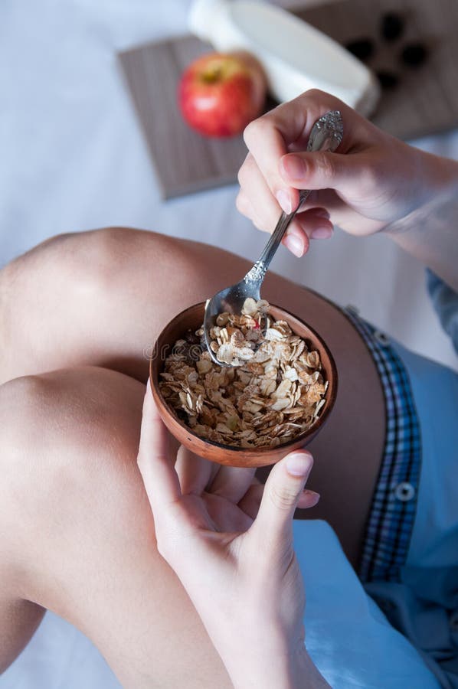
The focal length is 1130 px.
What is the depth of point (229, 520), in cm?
66.6
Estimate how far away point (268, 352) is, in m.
0.65
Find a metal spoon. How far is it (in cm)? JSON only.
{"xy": [256, 273], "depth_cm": 68.4}
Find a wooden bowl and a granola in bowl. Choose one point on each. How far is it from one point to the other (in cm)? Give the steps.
Wooden bowl: at (220, 448), depth ~ 57.7 cm
Granola in bowl: at (249, 383), depth ~ 64.5 cm
Difference across the image ~ 3.5 cm
Depth difference = 64.5 - 57.7 = 6.8 cm
Total distance = sqrt(difference across the image**2 + depth difference**2) = sqrt(3.5**2 + 6.8**2) = 7.6 cm
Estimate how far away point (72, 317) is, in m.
0.78
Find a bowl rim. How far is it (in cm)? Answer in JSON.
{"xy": [255, 448], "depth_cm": 57.9}
